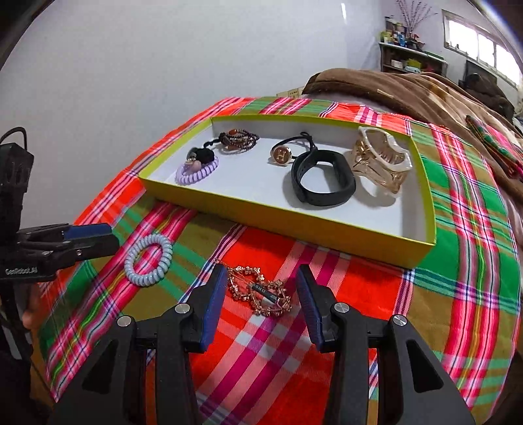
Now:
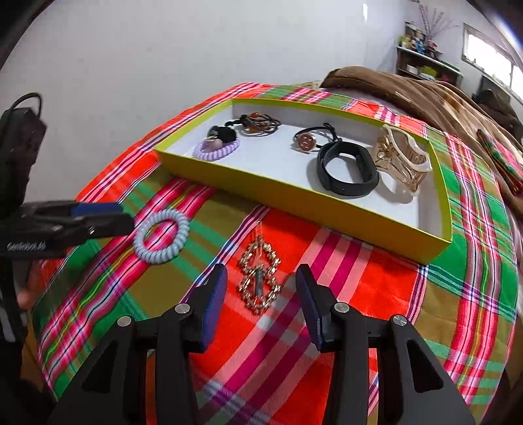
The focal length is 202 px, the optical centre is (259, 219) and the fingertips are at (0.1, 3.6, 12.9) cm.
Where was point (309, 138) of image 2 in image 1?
[284, 150]
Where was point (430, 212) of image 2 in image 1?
[416, 212]
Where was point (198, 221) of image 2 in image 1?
[180, 244]
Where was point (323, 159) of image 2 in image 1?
[297, 171]
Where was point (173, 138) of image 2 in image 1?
[157, 162]
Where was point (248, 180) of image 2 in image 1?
[221, 202]
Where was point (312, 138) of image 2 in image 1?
[287, 150]
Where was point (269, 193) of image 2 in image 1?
[242, 213]
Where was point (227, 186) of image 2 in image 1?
[206, 208]
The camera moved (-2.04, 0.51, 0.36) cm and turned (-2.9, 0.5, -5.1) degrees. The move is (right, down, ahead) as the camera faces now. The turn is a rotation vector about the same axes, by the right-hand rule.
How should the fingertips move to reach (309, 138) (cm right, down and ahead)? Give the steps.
Match in image 1: (284, 150)
Lens distortion: too large to triangulate
Depth: about 18.9 cm
Right of the camera: about 5.1 cm
Down from the camera: about -8.3 cm
Offset = (right, down, depth) - fingertips = (5.1, -8.3, 18.9) - (0.1, 3.6, 12.9) = (5.0, -11.9, 6.0) cm
Between the fingers? no
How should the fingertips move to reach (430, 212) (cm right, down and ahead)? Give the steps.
Match in image 1: (416, 212)
Lens distortion: too large to triangulate
Depth: about 12.6 cm
Right of the camera: about 14.7 cm
Down from the camera: about -0.6 cm
Offset = (right, down, depth) - fingertips = (14.7, -0.6, 12.6) - (0.1, 3.6, 12.9) = (14.6, -4.2, -0.3) cm
Between the fingers? no
